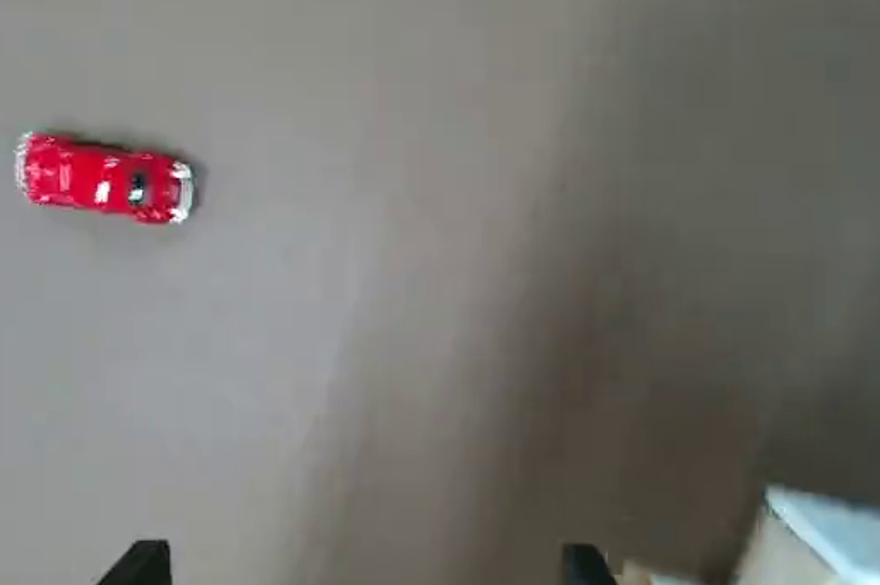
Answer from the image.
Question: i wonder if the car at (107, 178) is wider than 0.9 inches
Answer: yes

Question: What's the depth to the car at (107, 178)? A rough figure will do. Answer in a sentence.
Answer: The car at (107, 178) has a depth from the camera of 40 centimetres.

